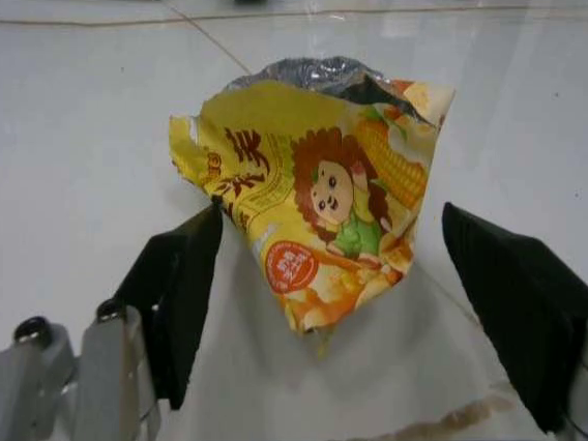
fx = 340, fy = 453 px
Operator: Depth order question: does the point at <25, 111> come after the crumpled yellow snack wrapper located at <316, 197> going away from the camera?
Robot: yes
Operator: What's the camera's distance to the point at <26, 369>? In cm, please. Tell me briefly.
Robot: Depth: 6.7 cm.
Operator: How much larger is the depth of the point at <92, 52> than that of the point at <41, 263>? In cm, please. Tell me briefly.
Robot: 11.3 cm behind.
Operator: Range to the point at <3, 30>? In cm, please. Answer in a sentence.
Robot: It's about 27.1 cm away.
Operator: the depth at the point at <200, 20>? In cm, please. Answer in a sentence.
Robot: The point at <200, 20> sits about 28.3 cm away.
Operator: depth from camera for the point at <66, 30>
In cm, please. Answer in a sentence.
Robot: The camera is 27.1 cm from the point at <66, 30>.
